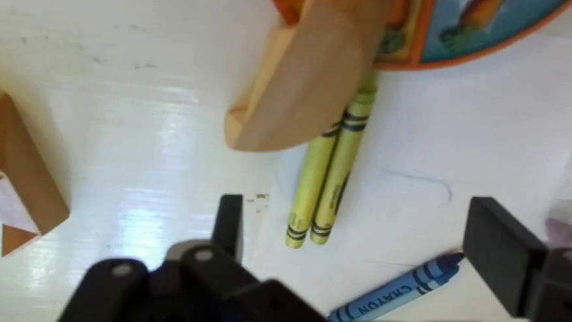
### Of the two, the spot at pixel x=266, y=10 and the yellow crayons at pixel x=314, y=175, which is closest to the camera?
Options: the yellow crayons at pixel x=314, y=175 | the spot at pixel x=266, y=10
the spot at pixel x=266, y=10

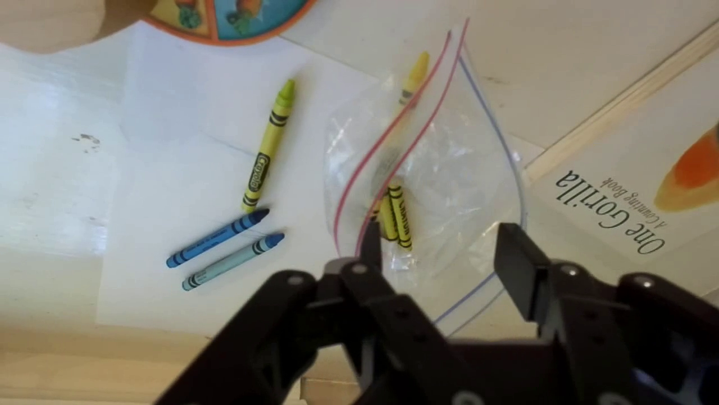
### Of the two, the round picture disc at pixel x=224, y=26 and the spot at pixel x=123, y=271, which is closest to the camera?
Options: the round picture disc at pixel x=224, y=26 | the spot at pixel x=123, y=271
the round picture disc at pixel x=224, y=26

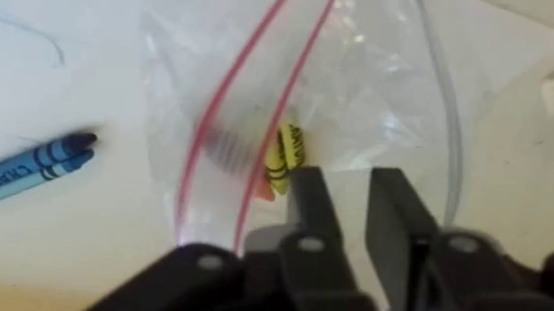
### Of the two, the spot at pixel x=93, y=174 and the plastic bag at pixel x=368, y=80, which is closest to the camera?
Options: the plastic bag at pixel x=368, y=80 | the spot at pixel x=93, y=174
the plastic bag at pixel x=368, y=80

